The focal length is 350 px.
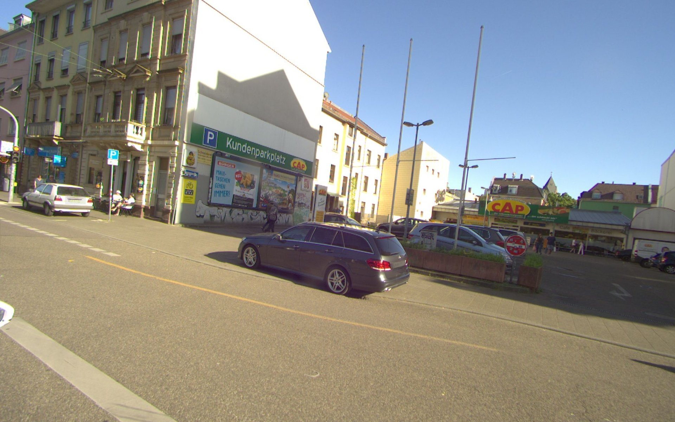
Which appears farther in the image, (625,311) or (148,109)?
(148,109)

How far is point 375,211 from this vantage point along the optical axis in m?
50.6

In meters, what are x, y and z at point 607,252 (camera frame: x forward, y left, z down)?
(43.14, -33.42, 3.81)

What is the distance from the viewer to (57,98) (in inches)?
983

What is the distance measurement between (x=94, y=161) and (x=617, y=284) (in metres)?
28.1

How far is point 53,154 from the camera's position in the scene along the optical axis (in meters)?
24.9

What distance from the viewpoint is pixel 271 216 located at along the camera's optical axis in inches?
729

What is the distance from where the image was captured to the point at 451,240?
537 inches

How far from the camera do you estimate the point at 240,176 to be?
21005mm

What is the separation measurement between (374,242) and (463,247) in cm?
695

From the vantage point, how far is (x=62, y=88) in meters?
24.4

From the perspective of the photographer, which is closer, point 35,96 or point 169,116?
point 169,116

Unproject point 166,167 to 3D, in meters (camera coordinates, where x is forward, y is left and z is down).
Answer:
(18.51, 9.22, -2.73)

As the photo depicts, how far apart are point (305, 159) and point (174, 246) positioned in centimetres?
1604

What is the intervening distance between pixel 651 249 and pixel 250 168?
3421 cm

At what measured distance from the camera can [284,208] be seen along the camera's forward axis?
24895 mm

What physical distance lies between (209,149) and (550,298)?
16.9m

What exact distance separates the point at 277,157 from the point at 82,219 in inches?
457

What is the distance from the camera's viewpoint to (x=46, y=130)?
24081 mm

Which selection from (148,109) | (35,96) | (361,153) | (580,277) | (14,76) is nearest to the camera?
(580,277)

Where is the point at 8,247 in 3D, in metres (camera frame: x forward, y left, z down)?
(7.95, 7.56, 0.59)

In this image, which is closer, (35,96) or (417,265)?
(417,265)

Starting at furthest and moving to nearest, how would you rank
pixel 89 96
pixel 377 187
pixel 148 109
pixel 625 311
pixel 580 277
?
pixel 377 187, pixel 89 96, pixel 148 109, pixel 580 277, pixel 625 311
